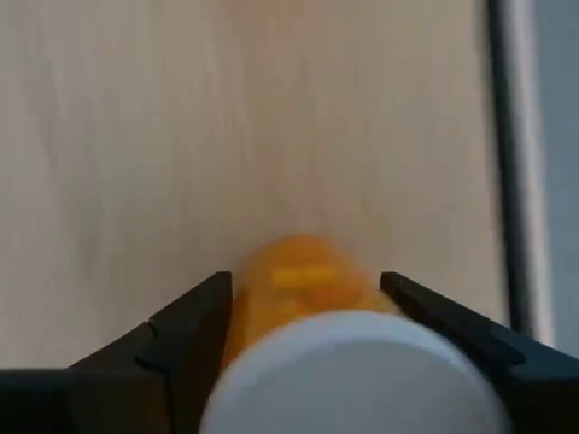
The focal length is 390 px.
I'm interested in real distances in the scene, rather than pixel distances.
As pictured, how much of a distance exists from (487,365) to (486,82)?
0.294 ft

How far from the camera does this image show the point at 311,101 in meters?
0.112

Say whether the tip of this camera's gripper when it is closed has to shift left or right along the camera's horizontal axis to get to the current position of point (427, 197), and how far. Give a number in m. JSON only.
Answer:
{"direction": "right", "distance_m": 0.037}

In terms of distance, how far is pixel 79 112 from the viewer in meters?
0.104

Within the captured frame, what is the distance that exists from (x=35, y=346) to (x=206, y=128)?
8.5 centimetres

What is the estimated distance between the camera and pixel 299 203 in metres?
0.117

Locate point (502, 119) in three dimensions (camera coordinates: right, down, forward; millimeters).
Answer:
(69, -31, 128)

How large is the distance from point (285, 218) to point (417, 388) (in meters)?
0.067

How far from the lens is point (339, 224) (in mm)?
120

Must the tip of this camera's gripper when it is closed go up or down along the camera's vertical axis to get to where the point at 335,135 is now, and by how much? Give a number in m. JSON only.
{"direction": "up", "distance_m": 0.043}

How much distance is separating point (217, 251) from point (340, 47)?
6.9 centimetres

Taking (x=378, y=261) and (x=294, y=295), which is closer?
(x=294, y=295)

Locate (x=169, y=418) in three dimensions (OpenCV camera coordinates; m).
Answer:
(-0.019, 0.032, 0.060)

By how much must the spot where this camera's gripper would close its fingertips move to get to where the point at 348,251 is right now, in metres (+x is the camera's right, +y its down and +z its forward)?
(0.012, -0.009, 0.013)

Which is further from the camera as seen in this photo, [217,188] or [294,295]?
[217,188]

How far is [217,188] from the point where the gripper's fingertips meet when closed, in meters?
0.039

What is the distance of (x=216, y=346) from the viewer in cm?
8.4

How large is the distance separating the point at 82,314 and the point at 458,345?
104 mm

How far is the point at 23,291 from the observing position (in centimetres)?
11.2

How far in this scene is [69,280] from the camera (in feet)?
0.369

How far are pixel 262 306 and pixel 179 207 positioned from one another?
5.1 cm

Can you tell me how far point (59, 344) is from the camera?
0.381 feet

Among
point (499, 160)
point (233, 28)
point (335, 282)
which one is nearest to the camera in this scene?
point (335, 282)

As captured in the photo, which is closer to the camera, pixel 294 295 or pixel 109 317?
pixel 294 295

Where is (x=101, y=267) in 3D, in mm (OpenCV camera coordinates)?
(-56, 15, 113)

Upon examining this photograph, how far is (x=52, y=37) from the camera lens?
0.328ft

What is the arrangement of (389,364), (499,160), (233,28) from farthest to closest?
(499,160) > (233,28) > (389,364)
